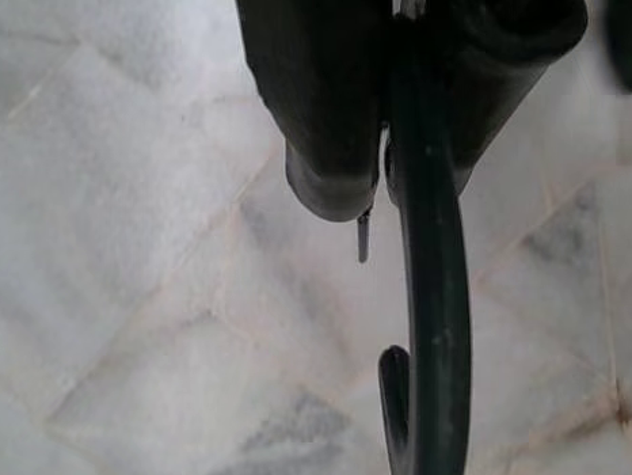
the surface at column 312, row 443 z distance from camera (centimeters): 65.5
the surface at column 526, row 426 depth (from camera) (centimeters): 64.1
the surface at column 619, row 422 distance to camera (centimeters): 63.8
the surface at column 243, row 132 observed depth (centimeters): 64.4
Distance (the surface at column 243, row 132, the surface at column 312, row 443) (centimeters): 38.0
